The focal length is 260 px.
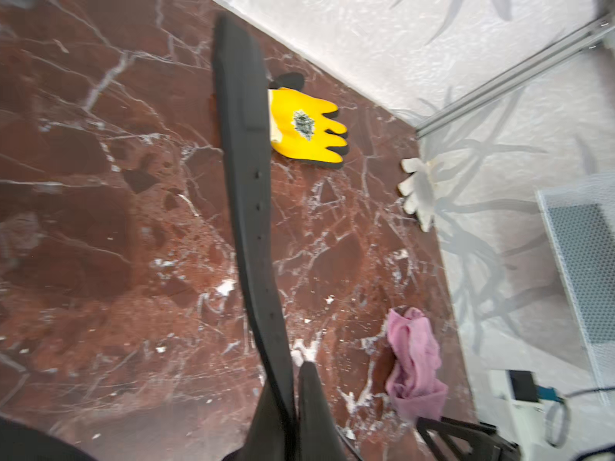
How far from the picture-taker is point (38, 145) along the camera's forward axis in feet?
0.645

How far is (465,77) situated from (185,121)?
25.99 inches

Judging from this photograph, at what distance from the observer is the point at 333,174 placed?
44.2cm

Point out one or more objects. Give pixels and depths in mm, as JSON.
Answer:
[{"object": "yellow glove", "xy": [305, 123], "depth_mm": 385}, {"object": "crumpled pink cloth", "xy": [414, 358], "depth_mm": 404}, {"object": "grey glove", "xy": [416, 191], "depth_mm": 622}, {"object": "red-brown marble desk", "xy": [67, 200], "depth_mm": 201}]

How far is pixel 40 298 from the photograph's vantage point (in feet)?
0.587

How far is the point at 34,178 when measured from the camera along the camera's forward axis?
19.1cm

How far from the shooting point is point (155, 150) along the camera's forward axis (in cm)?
25.6

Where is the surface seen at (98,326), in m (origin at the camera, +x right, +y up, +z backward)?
(-0.167, -0.072, -0.197)

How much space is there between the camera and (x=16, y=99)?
0.194m

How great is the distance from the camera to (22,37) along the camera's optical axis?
205 mm

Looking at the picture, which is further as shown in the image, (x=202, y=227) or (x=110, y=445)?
(x=202, y=227)

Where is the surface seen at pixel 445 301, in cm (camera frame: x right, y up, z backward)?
(31.1, -15.2, -60.6)

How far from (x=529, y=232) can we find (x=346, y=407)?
55.6cm

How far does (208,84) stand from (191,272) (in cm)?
22.0

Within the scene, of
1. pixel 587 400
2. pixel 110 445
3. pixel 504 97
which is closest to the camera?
pixel 110 445

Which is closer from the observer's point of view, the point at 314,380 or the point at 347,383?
the point at 314,380

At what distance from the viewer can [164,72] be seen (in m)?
0.281

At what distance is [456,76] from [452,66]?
4.0cm
